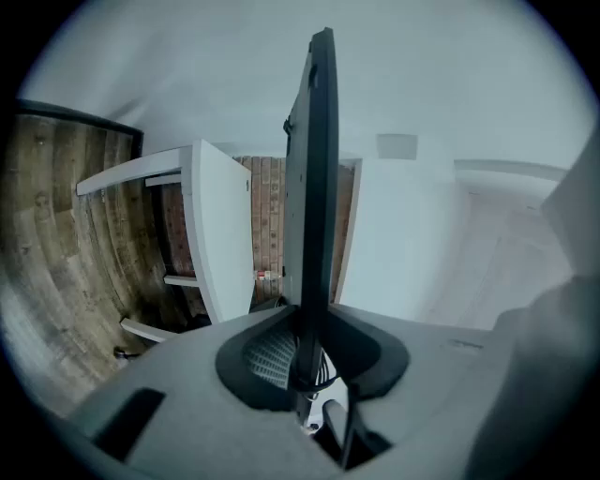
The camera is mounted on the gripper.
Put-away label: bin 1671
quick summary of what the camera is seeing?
A fisheye view over a grey surface with a thin dark panel standing upright in the middle, a white furniture-like frame and wood-look planks to the left, and pale walls behind.
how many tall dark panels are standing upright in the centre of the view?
Just one
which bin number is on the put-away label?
Bin 1671
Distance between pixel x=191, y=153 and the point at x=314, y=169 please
From pixel x=191, y=153 to the point at x=314, y=169 it is 43.1cm.
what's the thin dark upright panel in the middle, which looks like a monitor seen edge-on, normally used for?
If it's a monitor, it's for displaying a computer's output.
